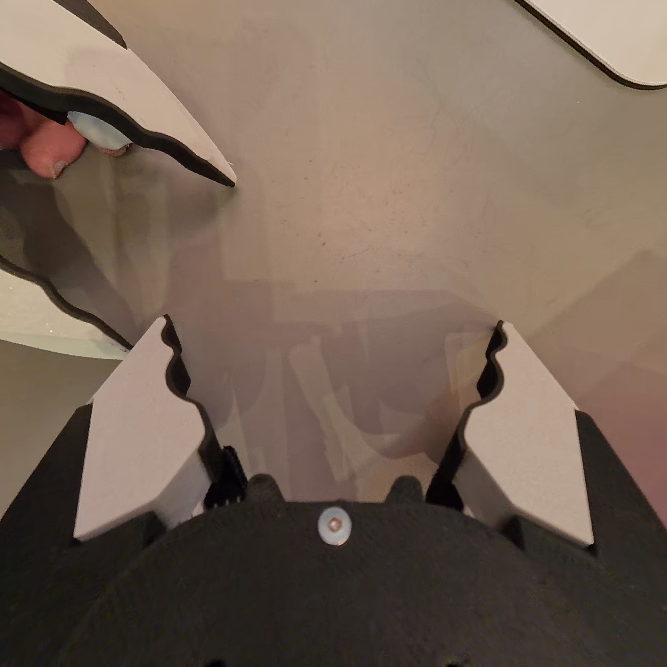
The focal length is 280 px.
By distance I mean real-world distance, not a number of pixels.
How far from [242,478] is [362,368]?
75 mm

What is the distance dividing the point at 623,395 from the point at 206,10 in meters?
0.316

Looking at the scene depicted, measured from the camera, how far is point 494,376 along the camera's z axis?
0.298ft

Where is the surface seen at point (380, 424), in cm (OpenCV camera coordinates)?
(2.2, 4.3, 13.2)

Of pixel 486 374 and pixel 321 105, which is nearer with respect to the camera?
pixel 486 374

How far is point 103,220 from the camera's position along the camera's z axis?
0.148 meters

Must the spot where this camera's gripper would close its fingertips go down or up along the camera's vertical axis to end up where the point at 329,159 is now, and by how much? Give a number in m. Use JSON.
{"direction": "up", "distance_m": 0.082}

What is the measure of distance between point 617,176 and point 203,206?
227 mm

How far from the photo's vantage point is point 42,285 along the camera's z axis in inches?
3.90

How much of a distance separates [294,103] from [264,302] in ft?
0.390

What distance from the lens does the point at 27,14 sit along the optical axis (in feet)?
0.287

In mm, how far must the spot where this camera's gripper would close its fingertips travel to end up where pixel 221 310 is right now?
58

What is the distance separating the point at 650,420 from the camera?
0.435 feet

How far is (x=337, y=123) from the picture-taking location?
0.521 ft

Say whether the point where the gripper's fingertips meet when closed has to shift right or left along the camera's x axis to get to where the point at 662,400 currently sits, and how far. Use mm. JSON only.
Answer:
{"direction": "right", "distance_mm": 158}

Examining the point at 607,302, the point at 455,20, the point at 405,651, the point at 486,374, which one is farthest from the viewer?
the point at 455,20

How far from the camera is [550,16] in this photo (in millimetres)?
167

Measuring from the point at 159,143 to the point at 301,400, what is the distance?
5.03 inches

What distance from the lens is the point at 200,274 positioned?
14.4 cm

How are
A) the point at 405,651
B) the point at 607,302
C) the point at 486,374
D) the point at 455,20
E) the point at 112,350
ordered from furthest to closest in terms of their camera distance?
the point at 455,20 → the point at 607,302 → the point at 112,350 → the point at 486,374 → the point at 405,651

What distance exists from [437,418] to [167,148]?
173 mm

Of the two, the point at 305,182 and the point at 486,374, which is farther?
the point at 305,182

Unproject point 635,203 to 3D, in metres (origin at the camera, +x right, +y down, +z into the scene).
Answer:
(0.163, -0.070, 0.151)

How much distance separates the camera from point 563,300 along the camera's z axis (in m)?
0.143

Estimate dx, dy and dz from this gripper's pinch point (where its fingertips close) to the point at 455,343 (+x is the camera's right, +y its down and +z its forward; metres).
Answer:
(0.061, 0.020, -0.014)

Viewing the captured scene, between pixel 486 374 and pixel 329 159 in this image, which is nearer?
pixel 486 374

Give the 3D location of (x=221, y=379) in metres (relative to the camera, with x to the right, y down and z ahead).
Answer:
(-0.054, 0.022, 0.135)
